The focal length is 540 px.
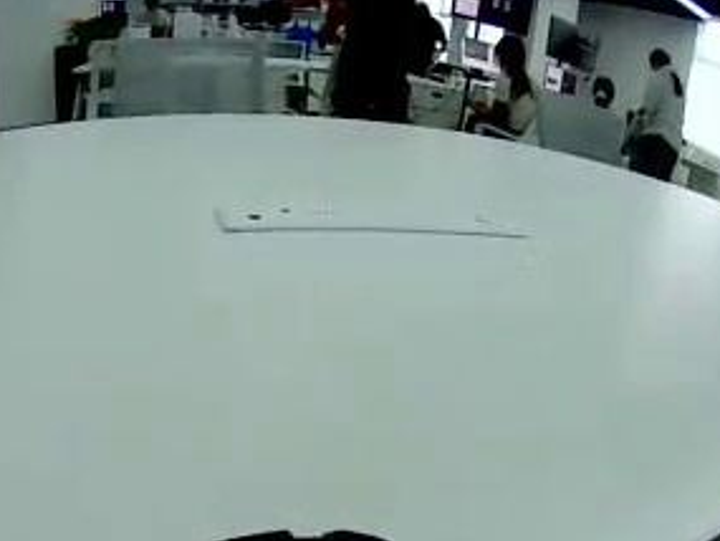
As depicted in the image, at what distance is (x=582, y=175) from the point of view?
3.332 ft

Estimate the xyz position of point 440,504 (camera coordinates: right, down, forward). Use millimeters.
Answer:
(33, 89, 192)

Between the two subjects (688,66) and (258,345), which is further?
(688,66)

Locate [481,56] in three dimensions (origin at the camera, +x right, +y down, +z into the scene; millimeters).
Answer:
(959, -1694, 3871)

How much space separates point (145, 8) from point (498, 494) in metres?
6.83

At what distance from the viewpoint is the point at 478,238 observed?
19.34 inches

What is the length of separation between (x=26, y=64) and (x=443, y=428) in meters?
5.85

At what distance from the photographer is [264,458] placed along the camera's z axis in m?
0.20

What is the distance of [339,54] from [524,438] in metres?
2.99

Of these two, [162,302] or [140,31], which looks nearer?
[162,302]

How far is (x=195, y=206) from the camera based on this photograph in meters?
0.46

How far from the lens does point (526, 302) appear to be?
1.258 feet

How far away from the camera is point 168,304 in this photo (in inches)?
11.70

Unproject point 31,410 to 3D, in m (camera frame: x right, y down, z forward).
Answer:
(-0.146, 0.057, 0.198)

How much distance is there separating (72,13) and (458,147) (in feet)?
17.54

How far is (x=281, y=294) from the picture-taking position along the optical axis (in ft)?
1.08

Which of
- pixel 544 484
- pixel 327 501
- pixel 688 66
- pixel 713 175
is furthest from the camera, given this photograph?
pixel 688 66

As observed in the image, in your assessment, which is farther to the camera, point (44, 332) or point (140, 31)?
point (140, 31)

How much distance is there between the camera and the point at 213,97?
59.63 inches

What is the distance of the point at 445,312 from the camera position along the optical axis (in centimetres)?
34.2

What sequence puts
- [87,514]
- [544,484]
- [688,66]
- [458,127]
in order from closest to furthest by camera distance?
[87,514], [544,484], [458,127], [688,66]

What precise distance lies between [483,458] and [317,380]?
0.289ft

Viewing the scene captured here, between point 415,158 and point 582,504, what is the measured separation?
648 millimetres
